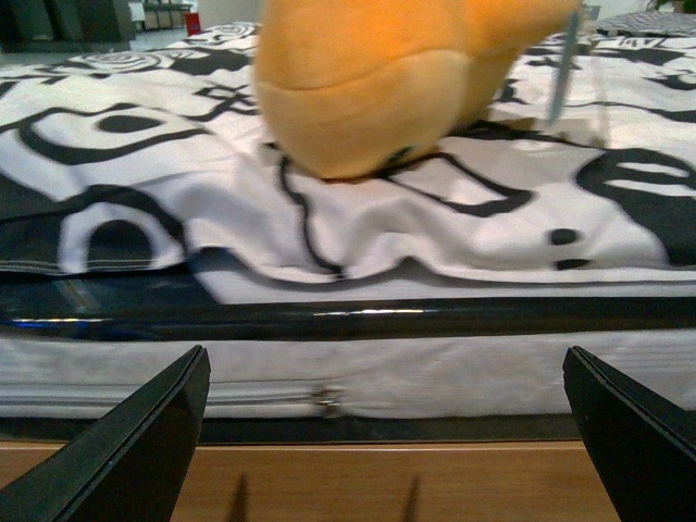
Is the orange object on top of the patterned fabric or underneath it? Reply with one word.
top
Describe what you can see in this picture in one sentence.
A soft orange plush-like object rests on a bed with a black-and-white patterned cover, above a zippered white mattress side and a wooden surface, with two dark gripper fingers at the lower corners.
Need to align with the black-and-white bedcover located at (153,163): what's my horizontal and vertical correction?
0.104 m to the left; 0.007 m up
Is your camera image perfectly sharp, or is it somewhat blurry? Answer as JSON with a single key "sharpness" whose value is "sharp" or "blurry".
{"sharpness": "blurry"}
